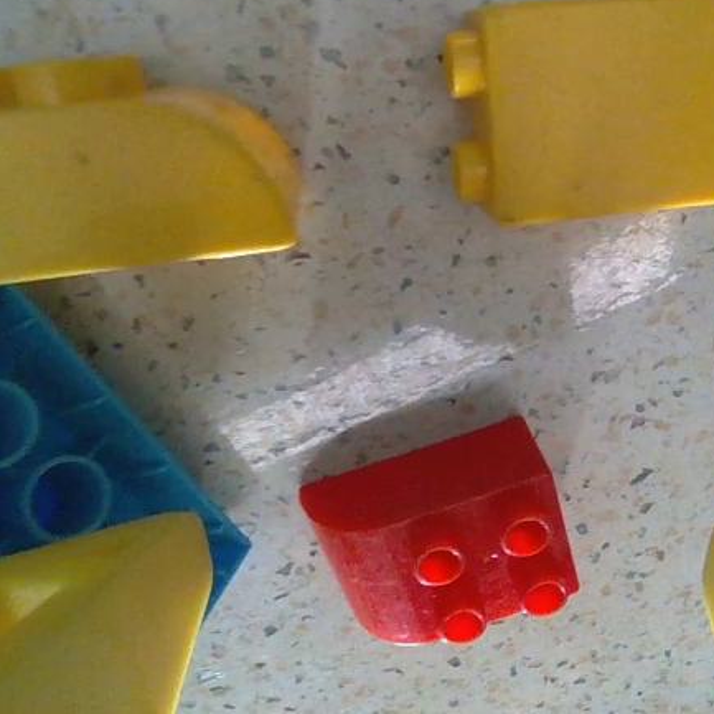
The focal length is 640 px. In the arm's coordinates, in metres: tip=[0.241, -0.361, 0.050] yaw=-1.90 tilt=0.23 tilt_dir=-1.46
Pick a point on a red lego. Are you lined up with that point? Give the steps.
Red lego: pixel (444, 531)
Where the gripper would land: (426, 449)
Gap right in the image ≈ 0.001 m
Gap up in the image ≈ -0.010 m
Image right, in the arm's axes = (cos(yaw), sin(yaw)) = (cos(-1.90), sin(-1.90)) = (-0.323, -0.946)
Image up, in the arm's axes = (-sin(yaw), cos(yaw)) = (0.946, -0.323)
Move = gap right × image right + gap up × image up = 0.001 × (-0.323, -0.946) + (-0.010) × (0.946, -0.323) = (-0.010, 0.002) m
Target = tip + move = (0.241, -0.361) + (-0.010, 0.002) = (0.231, -0.359) m
Length of the move = √((-0.010)² + 0.002²) = 0.010 m
Lined up (within 0.02 m)? 0.010 < 0.02, so yes
